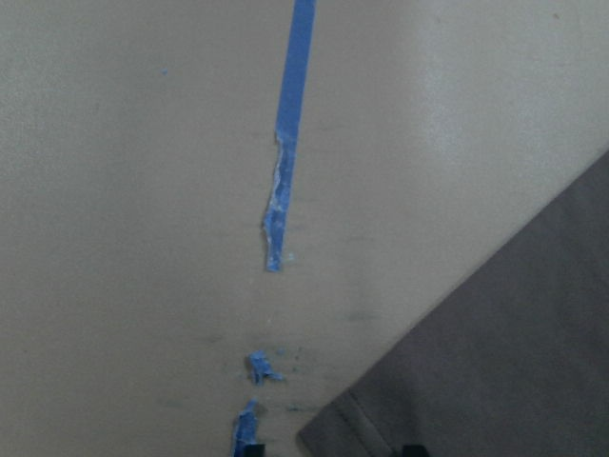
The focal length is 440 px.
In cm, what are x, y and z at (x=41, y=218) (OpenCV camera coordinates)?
(-10.2, -0.5, 17.0)

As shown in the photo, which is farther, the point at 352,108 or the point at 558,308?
the point at 352,108

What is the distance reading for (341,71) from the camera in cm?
19.7

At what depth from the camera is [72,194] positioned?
0.174 meters

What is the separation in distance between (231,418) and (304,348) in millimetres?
35

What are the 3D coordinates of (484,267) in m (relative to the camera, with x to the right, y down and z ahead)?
(0.071, 0.014, 0.175)

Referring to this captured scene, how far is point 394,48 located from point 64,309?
0.577ft

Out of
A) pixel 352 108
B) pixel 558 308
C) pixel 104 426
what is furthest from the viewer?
pixel 352 108

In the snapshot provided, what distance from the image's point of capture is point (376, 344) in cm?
16.4

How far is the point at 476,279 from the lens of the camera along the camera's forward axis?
0.570ft

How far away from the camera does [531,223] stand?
0.597 feet

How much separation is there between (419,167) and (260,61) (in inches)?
3.30

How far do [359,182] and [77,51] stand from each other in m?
0.135

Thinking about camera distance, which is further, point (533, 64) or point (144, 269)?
point (533, 64)

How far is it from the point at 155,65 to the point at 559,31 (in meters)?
0.189

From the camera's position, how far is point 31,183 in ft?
0.571

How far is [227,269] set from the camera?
16.9 cm

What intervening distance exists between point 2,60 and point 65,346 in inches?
4.97

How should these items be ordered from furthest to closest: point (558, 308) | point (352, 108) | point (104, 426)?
point (352, 108), point (558, 308), point (104, 426)

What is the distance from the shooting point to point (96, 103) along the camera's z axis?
7.31 inches

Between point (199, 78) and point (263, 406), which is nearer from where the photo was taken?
point (263, 406)

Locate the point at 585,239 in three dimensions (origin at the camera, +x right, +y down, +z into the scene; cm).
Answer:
(11.5, 0.3, 18.1)

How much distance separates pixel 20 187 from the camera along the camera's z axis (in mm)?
173
